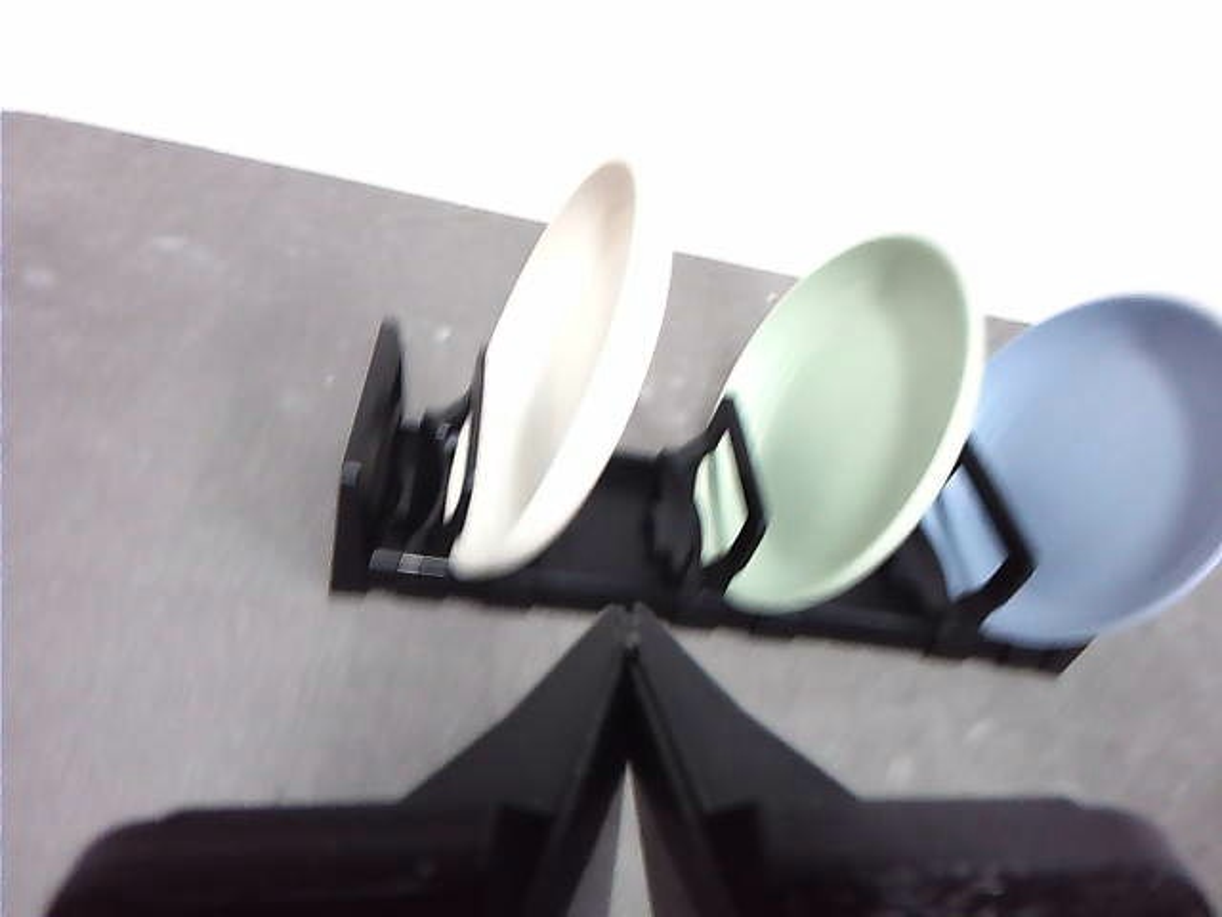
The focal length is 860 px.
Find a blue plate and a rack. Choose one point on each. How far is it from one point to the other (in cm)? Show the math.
Blue plate: pixel (1096, 434), depth ~ 49.2 cm
Rack: pixel (631, 545), depth ~ 48.1 cm
Gap in the image plane ~ 27.0 cm
Depth gap = 49.2 - 48.1 = 1.1 cm
Straight-line distance = sqrt(gap in the image plane**2 + depth gap**2) = sqrt(27.0**2 + 1.1**2) = 27.0 cm
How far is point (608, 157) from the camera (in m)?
0.40
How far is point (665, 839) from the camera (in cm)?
9.2
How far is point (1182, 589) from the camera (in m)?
0.40
